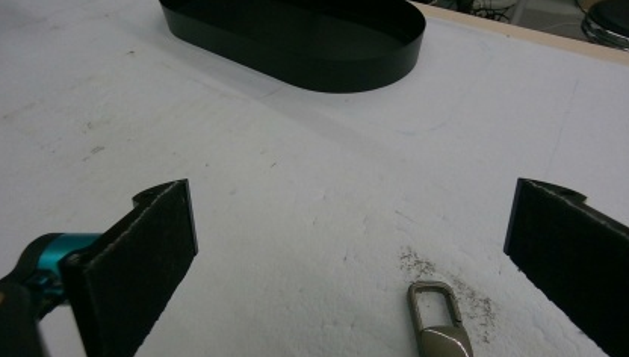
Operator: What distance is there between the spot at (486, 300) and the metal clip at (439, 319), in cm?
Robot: 2.6
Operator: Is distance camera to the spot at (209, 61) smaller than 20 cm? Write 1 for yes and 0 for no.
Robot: 0
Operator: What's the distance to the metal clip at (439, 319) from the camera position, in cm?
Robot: 14.9
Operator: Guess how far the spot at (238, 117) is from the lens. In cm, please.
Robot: 25.1
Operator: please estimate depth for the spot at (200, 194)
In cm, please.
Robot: 20.0
